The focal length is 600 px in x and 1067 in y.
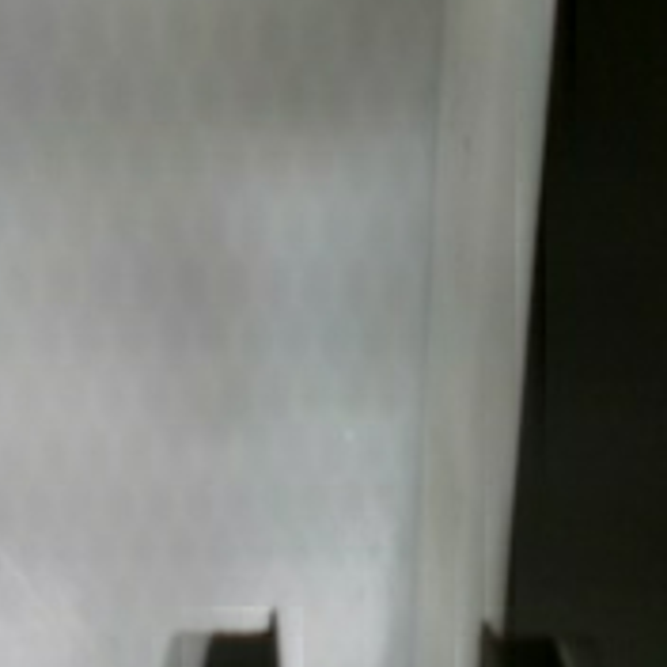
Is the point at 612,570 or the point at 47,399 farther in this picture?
the point at 612,570

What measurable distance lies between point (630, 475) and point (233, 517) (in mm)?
83

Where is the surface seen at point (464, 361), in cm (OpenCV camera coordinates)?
(2.9, 0.3, 13.0)

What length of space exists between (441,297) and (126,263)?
6.1cm

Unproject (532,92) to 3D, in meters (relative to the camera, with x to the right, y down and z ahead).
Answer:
(0.040, -0.027, 0.121)

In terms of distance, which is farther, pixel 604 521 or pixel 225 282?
pixel 604 521

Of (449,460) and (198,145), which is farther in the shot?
(449,460)

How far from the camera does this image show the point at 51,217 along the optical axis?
3.96 inches

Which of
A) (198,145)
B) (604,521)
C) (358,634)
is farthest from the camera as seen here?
(604,521)

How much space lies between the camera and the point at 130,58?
0.10 metres

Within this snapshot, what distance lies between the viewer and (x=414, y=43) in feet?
0.33

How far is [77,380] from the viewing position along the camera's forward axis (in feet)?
0.35

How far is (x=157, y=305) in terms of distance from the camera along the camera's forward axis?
104 mm

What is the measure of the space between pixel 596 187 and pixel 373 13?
0.184 ft

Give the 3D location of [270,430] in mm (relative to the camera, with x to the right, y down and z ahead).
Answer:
(-11, 10, 110)

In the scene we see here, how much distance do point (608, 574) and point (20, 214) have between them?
0.13m

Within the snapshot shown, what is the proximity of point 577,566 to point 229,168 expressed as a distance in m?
0.10

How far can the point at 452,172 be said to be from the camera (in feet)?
0.39

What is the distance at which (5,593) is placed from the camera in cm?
11.2

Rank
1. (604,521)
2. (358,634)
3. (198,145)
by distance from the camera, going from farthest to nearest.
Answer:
(604,521) → (358,634) → (198,145)

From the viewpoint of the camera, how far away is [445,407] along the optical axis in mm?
130

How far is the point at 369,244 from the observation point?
4.14 inches

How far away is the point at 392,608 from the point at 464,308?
1.52 inches
